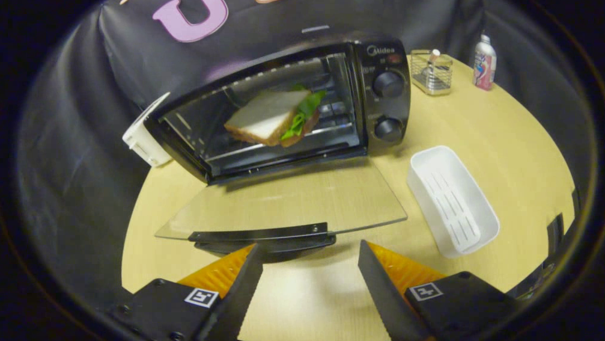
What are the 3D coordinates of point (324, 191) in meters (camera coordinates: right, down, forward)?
(0.032, 0.034, 0.278)

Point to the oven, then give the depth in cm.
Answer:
(384, 67), 16.0 cm

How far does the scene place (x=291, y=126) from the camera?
0.28 meters

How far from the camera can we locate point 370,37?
0.14m

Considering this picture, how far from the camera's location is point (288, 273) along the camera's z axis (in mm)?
213

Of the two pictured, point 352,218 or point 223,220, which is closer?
point 352,218

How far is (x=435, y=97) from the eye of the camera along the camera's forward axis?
1.167 ft

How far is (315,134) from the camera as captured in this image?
0.30 metres

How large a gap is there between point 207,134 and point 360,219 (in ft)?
0.94

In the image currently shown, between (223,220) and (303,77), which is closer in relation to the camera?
(223,220)

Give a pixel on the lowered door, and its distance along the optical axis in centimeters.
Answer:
[282, 202], 28.5 centimeters

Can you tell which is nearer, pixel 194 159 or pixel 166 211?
pixel 194 159

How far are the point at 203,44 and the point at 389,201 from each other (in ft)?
2.56

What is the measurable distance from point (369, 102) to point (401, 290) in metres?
0.20

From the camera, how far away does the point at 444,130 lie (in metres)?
0.29

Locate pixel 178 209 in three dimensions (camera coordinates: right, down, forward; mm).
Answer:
(-253, 90, 337)

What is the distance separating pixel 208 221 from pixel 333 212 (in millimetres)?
208

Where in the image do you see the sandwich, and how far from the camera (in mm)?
[273, 116], 272 mm

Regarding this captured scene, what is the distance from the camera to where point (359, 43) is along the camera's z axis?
14.2 centimetres

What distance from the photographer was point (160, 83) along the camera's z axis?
1.960ft
